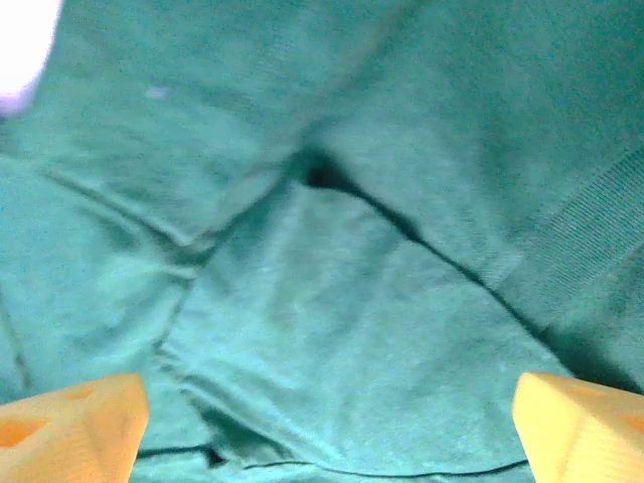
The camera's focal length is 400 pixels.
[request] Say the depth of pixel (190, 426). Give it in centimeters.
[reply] 28.5 cm.
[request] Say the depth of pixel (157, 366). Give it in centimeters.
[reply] 26.9 cm.
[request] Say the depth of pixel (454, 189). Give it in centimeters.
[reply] 14.1 cm.
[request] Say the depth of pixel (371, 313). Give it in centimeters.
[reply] 17.8 cm.
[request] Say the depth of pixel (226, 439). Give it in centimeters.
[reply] 26.7 cm.
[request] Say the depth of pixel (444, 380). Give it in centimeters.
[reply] 17.8 cm.
